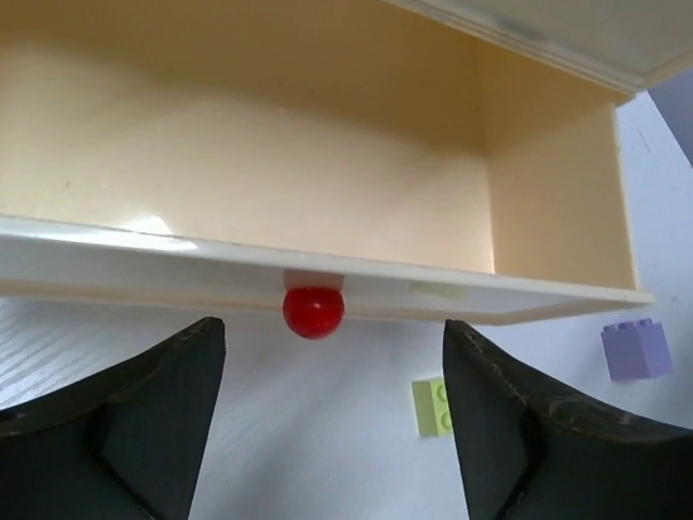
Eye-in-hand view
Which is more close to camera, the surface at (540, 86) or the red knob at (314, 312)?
the red knob at (314, 312)

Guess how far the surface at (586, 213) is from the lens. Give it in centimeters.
19.5cm

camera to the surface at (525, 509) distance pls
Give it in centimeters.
7.6cm

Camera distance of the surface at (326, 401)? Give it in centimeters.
27.3cm

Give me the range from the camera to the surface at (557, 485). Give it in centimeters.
6.4cm

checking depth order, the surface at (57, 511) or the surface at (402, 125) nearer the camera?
the surface at (57, 511)

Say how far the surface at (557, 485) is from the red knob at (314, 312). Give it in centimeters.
9.3cm

